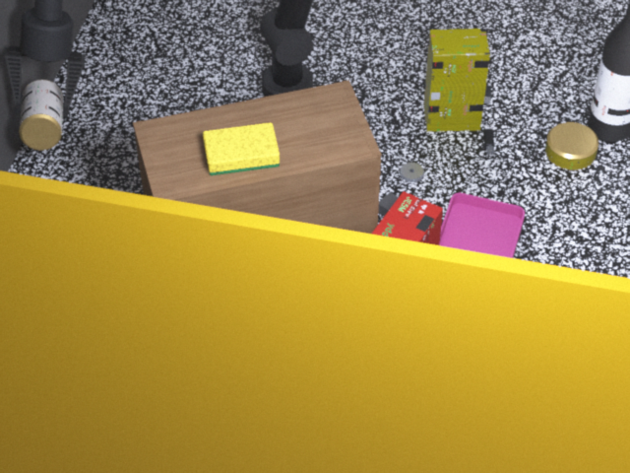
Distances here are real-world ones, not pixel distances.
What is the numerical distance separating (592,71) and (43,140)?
96.9cm

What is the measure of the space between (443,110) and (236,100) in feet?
1.20

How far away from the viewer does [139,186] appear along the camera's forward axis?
2.24 meters

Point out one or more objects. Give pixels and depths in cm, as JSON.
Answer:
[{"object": "can", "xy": [571, 146], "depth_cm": 225.3}, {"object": "gear", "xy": [411, 171], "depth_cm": 226.4}]

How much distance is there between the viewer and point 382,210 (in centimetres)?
219.6

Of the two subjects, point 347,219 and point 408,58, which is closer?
point 347,219

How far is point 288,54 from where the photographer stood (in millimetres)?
2273

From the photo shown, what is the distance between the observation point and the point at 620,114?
2.26m

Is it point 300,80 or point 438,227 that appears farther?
point 300,80

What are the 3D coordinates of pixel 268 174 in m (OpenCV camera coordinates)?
(-0.064, -0.084, 1.867)

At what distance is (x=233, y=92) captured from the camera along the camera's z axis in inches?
94.05

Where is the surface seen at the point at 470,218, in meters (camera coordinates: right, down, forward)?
(0.250, -0.029, 2.194)

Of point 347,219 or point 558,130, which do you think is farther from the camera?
point 558,130

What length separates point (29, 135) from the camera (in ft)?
7.06

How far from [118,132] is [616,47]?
0.84 metres

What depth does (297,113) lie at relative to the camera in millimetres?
1944

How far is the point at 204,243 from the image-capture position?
1.58 m

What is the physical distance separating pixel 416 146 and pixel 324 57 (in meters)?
0.27
